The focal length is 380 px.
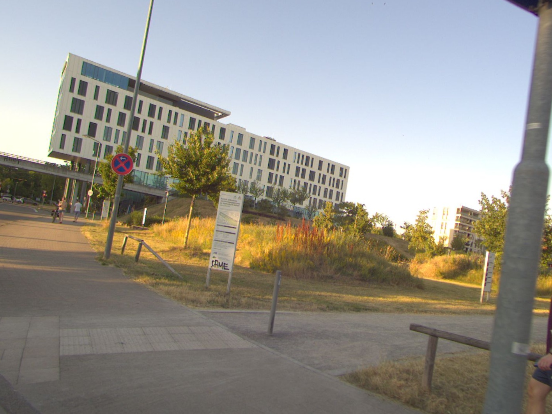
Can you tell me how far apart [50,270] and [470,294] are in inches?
718

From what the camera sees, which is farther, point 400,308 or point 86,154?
point 86,154

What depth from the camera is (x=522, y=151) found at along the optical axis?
170 cm

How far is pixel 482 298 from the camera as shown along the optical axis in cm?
1765

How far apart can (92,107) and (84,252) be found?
74637 mm

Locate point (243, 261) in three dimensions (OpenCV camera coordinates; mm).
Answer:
(-1309, 2146, 15630)

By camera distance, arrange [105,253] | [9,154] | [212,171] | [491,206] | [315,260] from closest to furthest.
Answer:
[105,253]
[315,260]
[212,171]
[491,206]
[9,154]

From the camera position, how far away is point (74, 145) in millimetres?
76280

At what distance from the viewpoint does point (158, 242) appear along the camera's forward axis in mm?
20882

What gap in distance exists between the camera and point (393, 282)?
15.9m

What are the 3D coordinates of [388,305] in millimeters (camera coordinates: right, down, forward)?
(3151, 2654, 10473)

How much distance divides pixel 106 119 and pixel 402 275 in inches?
2993

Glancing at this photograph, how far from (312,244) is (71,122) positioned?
74169 millimetres

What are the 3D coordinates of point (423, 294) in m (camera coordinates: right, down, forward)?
(5.98, 3.41, 15.10)

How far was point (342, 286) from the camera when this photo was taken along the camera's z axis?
523 inches

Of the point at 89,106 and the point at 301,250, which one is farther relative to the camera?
the point at 89,106

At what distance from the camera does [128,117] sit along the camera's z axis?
266ft

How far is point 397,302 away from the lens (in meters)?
11.5

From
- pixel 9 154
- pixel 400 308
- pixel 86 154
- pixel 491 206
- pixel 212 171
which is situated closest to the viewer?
pixel 400 308

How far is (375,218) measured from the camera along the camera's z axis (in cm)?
2761

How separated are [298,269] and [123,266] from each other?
6.11 meters

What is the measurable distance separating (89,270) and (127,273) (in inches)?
29.8
